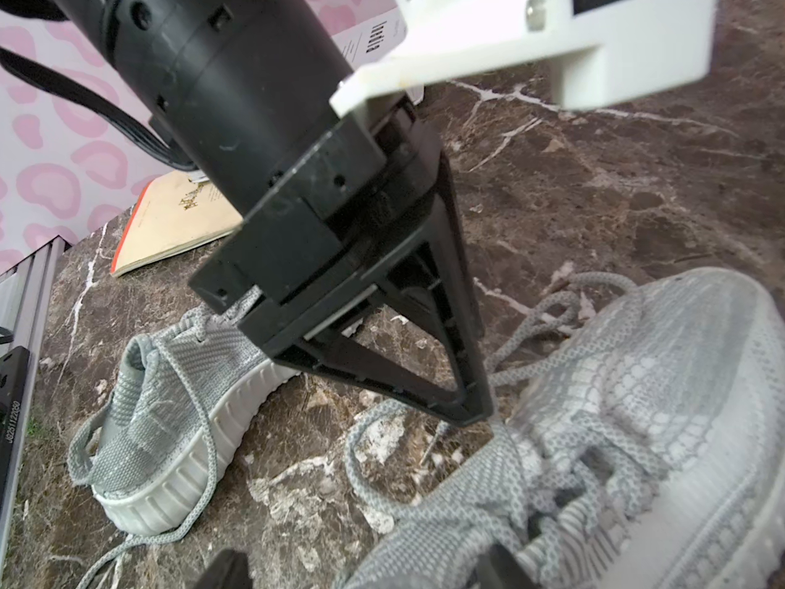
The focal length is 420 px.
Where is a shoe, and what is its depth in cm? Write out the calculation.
Location: (197, 379)
Edges: (120, 365), (237, 446)
Span in pixels = √((237 − 120)² + (446 − 365)²) = 142 px
Real span ≈ 8.1 cm
Distance = focal length × real span ÷ span in pixels = 420 × 8.1 ÷ 142 = 24.0 cm
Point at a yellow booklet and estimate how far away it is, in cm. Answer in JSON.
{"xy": [185, 214], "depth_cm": 45.4}
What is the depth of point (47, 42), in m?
0.47
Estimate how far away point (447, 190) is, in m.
0.13
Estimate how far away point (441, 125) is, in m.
0.38
